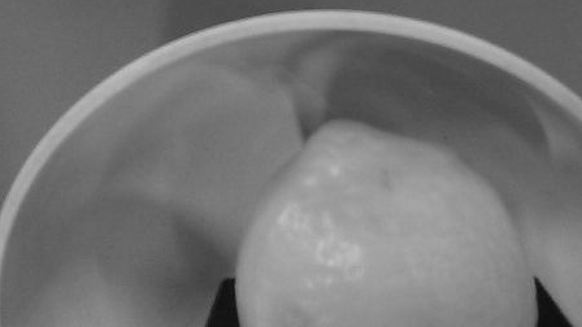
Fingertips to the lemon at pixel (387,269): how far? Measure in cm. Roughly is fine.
4 centimeters.

